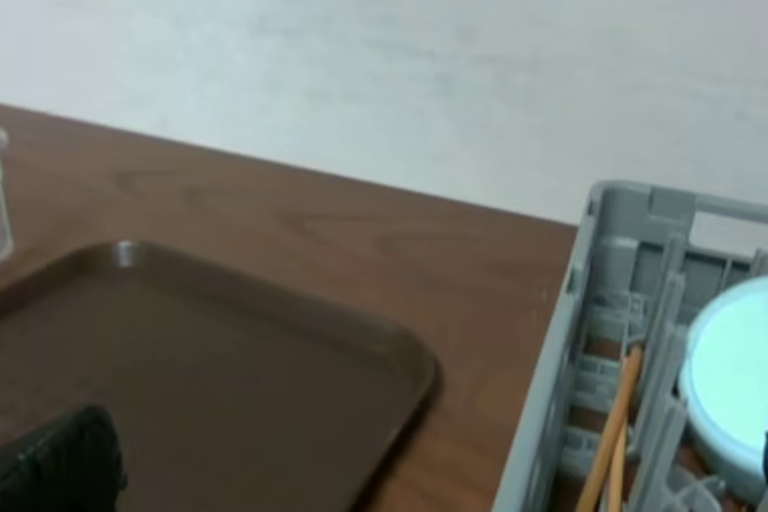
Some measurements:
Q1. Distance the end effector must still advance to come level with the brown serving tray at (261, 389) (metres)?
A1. 0.247 metres

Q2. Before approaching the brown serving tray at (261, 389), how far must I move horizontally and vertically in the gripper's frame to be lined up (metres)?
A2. left 0.103 metres and down 0.189 metres

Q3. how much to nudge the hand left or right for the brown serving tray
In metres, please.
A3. left 0.103 metres

